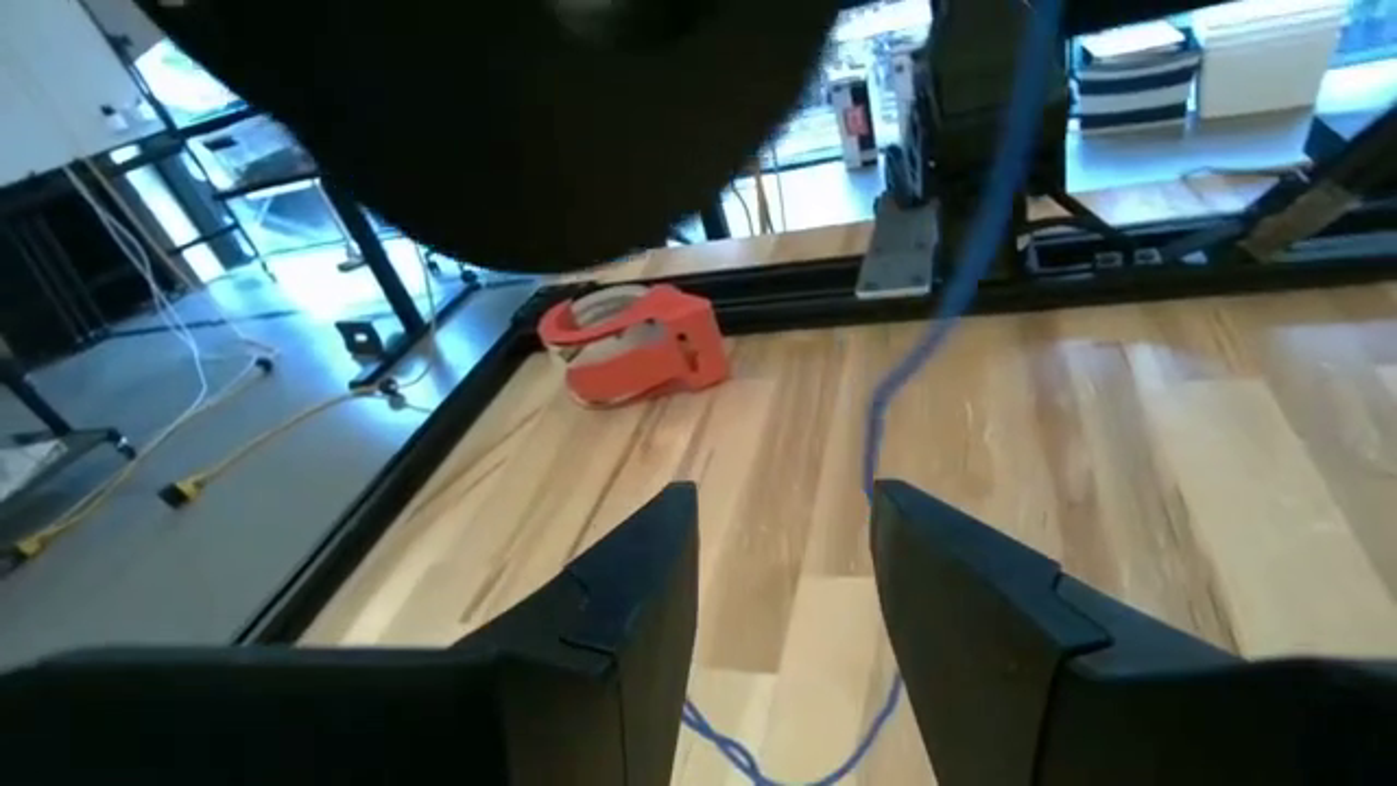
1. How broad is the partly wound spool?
11.5cm
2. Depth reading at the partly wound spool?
46.9cm
